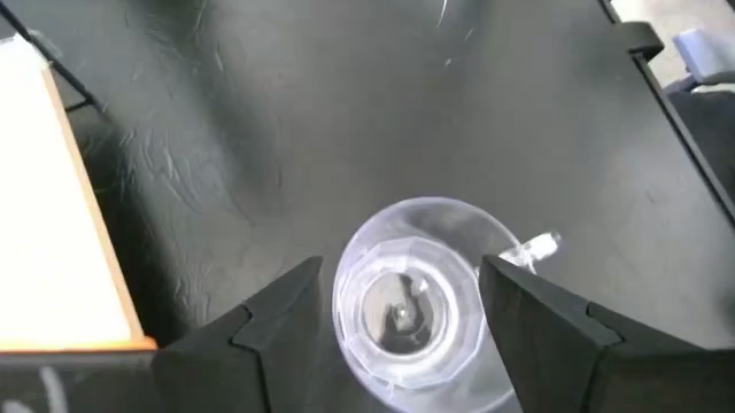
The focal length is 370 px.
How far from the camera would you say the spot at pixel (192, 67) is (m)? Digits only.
0.250
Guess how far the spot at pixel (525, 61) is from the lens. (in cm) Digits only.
28.1
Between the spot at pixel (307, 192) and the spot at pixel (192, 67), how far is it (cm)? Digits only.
12.1
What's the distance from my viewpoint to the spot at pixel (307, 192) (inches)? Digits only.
9.0
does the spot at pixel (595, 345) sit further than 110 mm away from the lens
No.
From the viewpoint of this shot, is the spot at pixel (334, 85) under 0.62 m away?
Yes.
